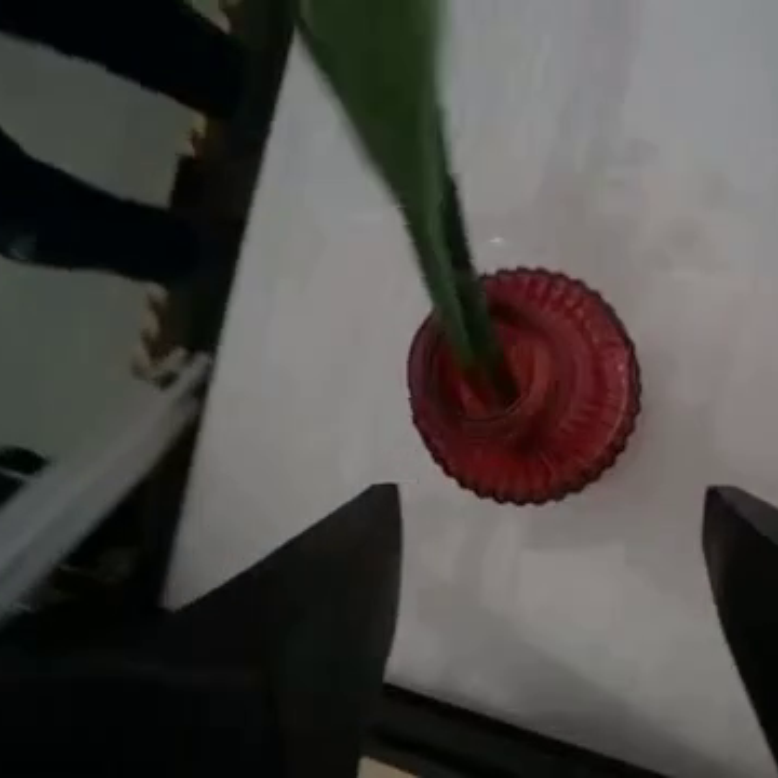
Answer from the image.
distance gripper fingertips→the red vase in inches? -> 2.1
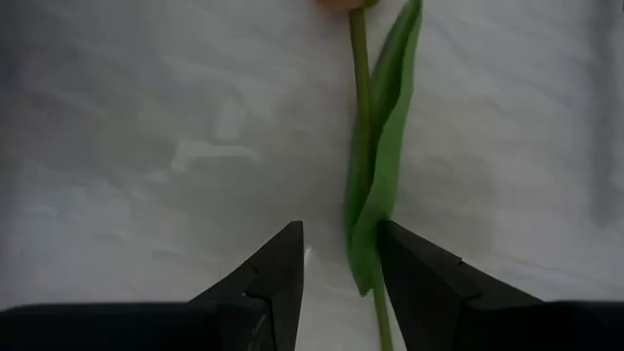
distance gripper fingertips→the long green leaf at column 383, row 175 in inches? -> 1.0
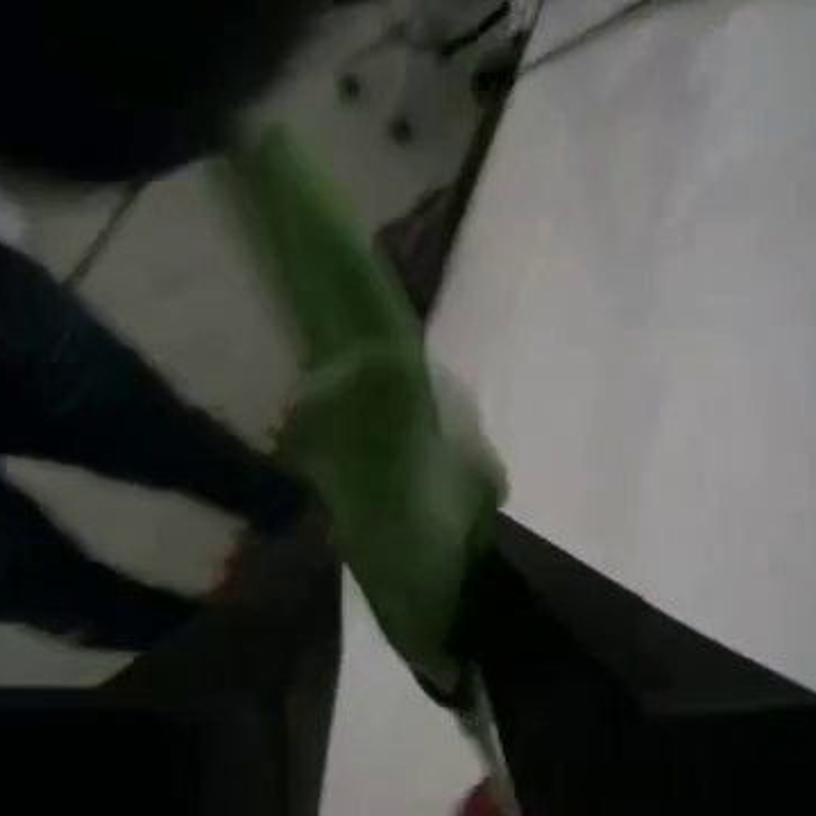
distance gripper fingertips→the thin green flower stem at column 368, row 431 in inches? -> 1.2
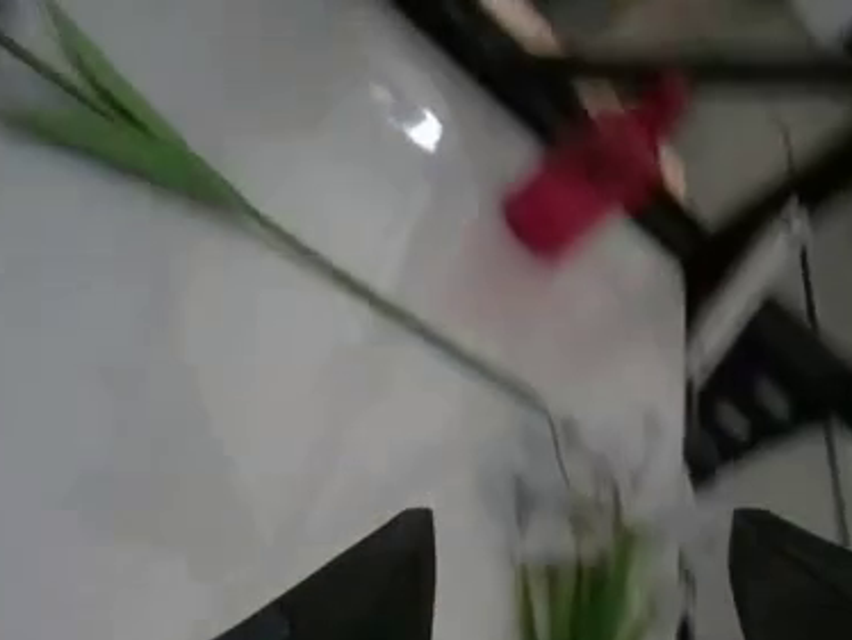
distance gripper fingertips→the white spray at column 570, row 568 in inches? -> 9.8
